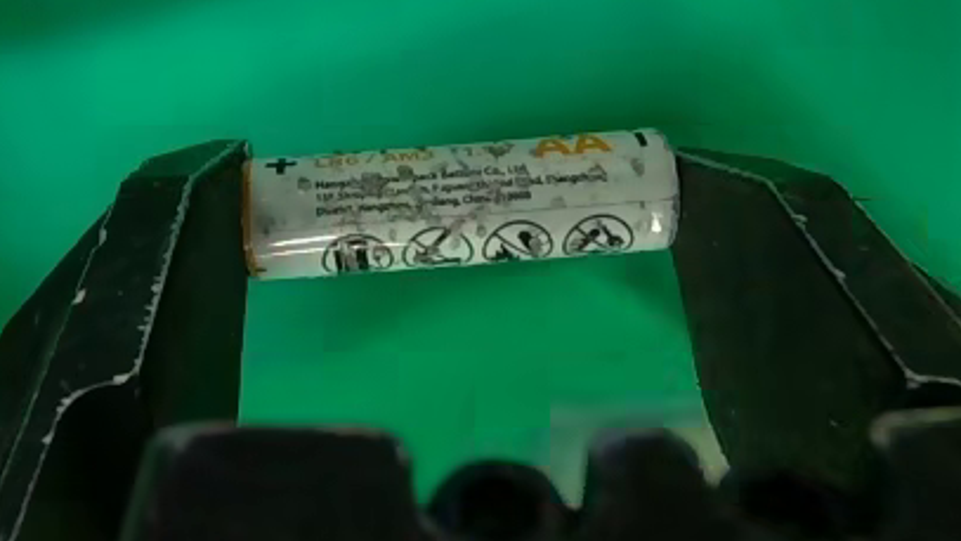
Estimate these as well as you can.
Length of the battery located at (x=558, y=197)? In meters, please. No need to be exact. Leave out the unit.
0.05
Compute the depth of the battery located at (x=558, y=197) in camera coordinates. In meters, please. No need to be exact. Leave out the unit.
0.10
